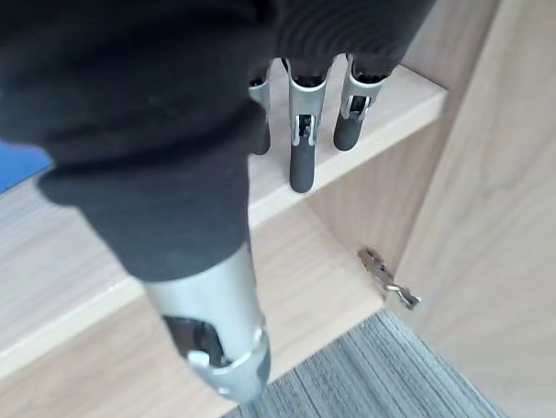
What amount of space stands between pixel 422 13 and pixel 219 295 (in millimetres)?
79

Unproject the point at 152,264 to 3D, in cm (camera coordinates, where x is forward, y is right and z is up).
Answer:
(5.9, -2.7, -1.2)

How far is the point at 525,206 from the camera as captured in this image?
146mm

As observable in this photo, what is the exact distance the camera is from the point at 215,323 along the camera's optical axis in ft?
0.23

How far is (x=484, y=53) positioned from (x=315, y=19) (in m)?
0.10

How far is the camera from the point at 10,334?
119 mm

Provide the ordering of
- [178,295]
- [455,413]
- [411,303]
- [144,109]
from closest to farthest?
[144,109] → [178,295] → [411,303] → [455,413]

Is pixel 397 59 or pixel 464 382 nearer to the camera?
pixel 397 59

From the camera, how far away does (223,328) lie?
0.243 feet

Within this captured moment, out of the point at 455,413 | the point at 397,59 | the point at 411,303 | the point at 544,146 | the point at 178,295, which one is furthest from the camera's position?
the point at 455,413

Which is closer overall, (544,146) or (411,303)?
(544,146)

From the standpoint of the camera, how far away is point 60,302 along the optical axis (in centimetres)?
12.6

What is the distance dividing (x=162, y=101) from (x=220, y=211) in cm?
2.3

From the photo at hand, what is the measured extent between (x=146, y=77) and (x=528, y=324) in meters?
0.28

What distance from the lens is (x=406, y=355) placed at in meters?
0.47

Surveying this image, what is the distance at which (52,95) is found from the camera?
39mm

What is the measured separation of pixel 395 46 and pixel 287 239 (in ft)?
1.43

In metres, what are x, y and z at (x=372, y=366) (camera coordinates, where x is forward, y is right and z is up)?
(0.468, 0.158, -0.265)

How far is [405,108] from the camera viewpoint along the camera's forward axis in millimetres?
143

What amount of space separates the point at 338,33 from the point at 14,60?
0.192 feet

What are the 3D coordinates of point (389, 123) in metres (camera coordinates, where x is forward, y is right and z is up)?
(0.143, 0.055, 0.043)

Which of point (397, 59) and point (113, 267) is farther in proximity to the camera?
point (113, 267)

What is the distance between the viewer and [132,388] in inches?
15.79
